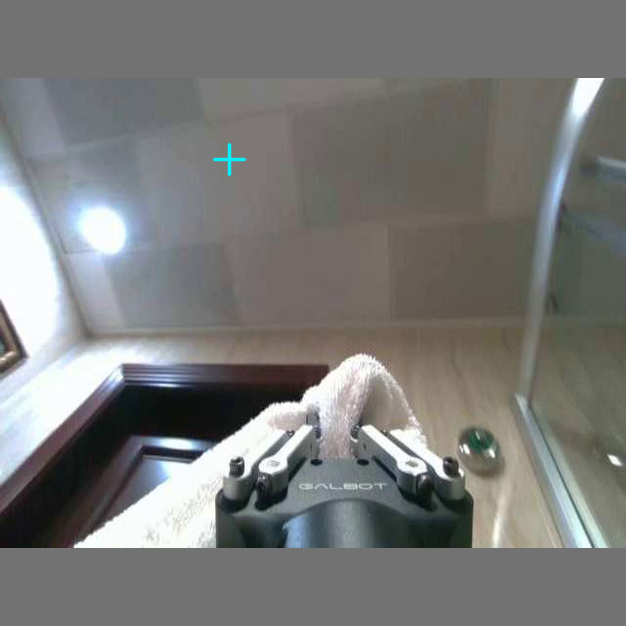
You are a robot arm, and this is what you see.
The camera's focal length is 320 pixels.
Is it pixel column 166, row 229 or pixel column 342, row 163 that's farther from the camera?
pixel column 166, row 229
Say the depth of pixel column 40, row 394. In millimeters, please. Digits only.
1231
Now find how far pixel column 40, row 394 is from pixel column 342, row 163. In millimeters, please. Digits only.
1316
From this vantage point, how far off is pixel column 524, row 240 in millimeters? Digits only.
1009
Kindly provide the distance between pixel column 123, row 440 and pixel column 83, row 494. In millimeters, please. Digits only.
172
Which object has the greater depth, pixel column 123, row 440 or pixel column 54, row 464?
pixel column 123, row 440
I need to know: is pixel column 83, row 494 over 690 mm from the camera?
yes
